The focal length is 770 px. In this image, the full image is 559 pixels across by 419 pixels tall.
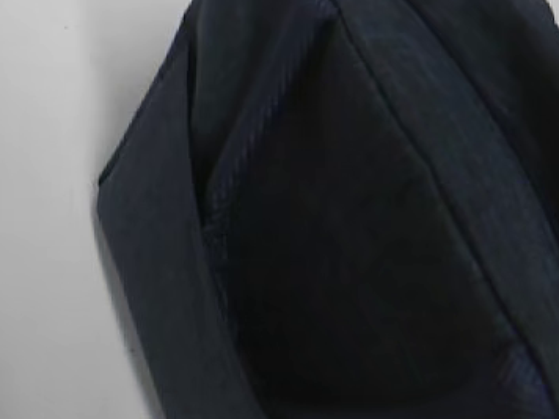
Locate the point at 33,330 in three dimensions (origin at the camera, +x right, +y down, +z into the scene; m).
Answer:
(-0.105, 0.051, 0.341)

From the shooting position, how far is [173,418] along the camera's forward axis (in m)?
0.332

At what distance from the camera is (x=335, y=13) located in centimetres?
21.3

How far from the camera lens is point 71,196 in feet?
1.202

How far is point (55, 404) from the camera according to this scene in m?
0.333

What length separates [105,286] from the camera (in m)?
0.356

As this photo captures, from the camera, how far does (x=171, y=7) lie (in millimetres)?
413

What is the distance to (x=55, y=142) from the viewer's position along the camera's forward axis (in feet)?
1.226

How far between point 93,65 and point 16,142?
0.056 metres

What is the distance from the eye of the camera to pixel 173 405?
1.079 ft

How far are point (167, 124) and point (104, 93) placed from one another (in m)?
0.105

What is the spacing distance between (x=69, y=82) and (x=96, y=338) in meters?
0.128

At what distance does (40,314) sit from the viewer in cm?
34.5

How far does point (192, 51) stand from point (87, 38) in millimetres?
134

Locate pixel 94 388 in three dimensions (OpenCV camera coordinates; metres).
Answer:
(-0.079, 0.076, 0.341)

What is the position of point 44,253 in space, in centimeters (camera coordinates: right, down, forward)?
(-10.6, 1.9, 35.5)
